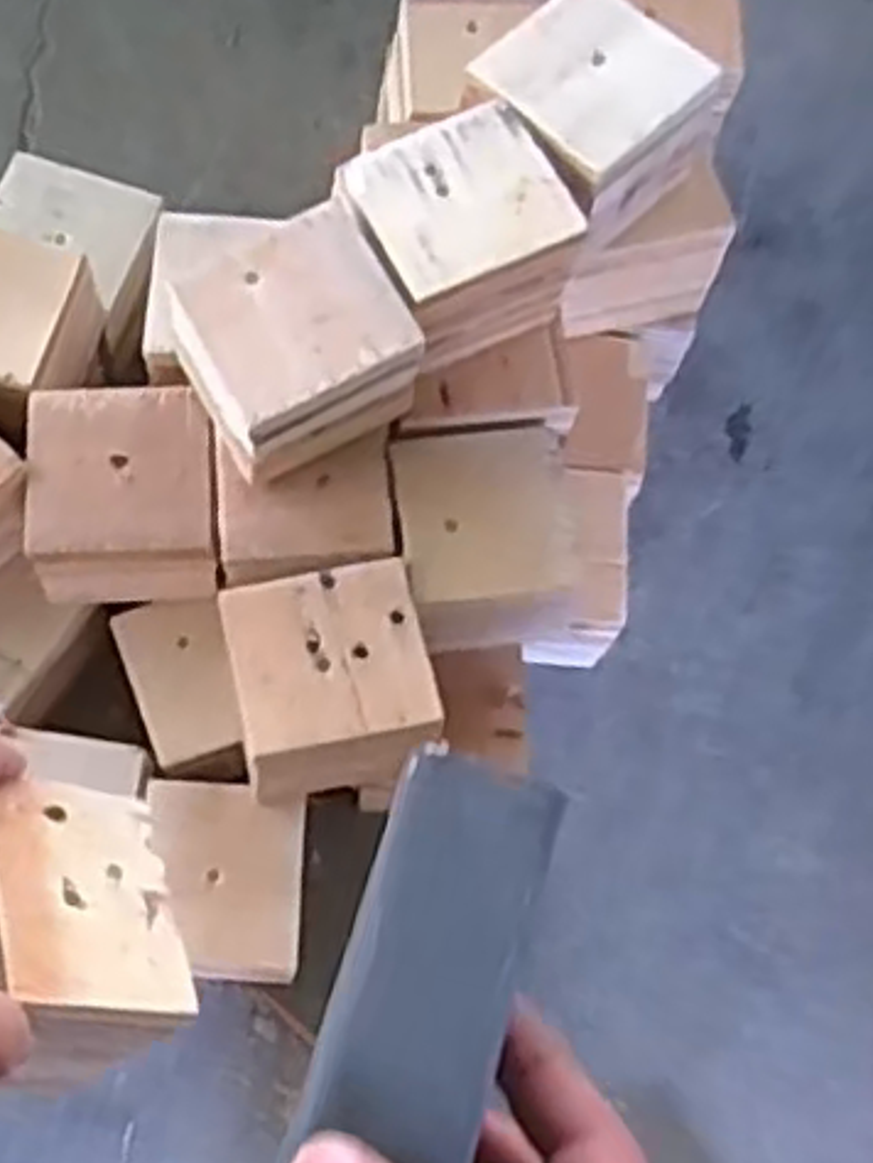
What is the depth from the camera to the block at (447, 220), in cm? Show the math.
Edges: (422, 125), (522, 333)
True span parallel to the image plane ≈ 11.1 cm
Span in pixels = √((522 - 422)² + (333 - 125)²) = 231 px
Focal length ≈ 1370 px
Distance from the camera = focal length × true span / span in pixels = 1370 × 11.1 / 231 = 65.8 cm
